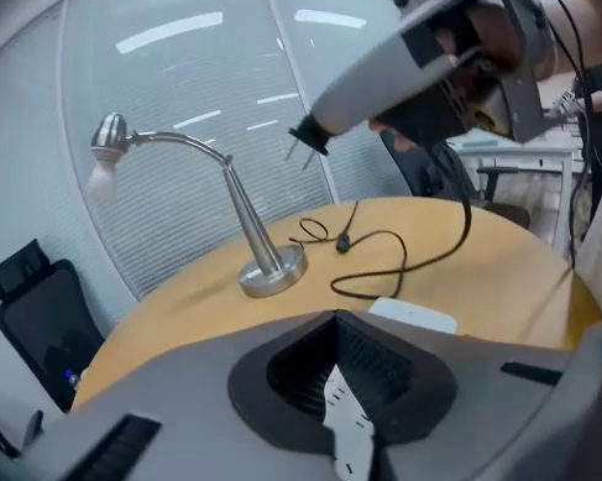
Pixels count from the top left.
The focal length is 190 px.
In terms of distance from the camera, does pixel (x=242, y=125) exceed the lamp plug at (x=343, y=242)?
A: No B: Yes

B: Yes

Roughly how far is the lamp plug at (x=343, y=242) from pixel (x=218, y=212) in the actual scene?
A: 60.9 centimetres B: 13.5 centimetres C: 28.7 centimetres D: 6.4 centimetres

A: 60.9 centimetres

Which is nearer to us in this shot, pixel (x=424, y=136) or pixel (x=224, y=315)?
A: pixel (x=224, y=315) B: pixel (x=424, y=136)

B: pixel (x=424, y=136)

